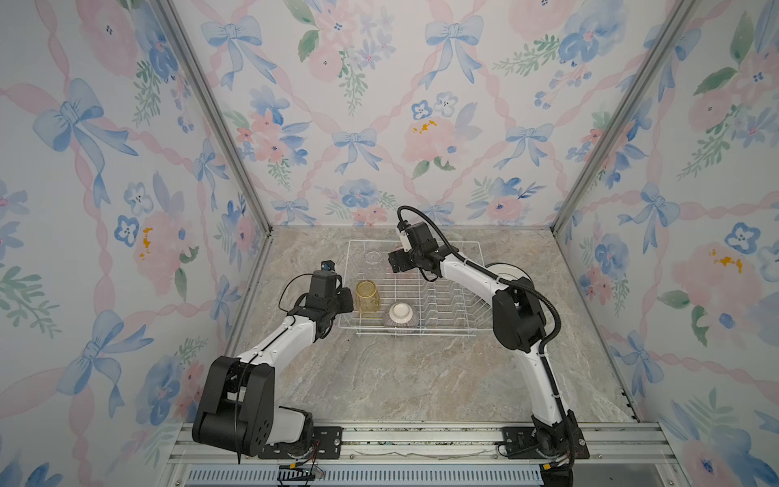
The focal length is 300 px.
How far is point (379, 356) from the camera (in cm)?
90.2
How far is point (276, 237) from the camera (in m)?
1.21
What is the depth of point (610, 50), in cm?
78.2
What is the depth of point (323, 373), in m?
0.87
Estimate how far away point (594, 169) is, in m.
1.02
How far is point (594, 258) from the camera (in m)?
1.04
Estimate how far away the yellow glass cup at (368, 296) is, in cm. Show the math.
True size ≈ 10.2 cm
Edge pixels: (368, 280), (368, 313)
Size in the image = 313 - 280 = 33 px
Depth = focal length · true size / size in the image = 300 · 10.2 / 33 = 92.7 cm
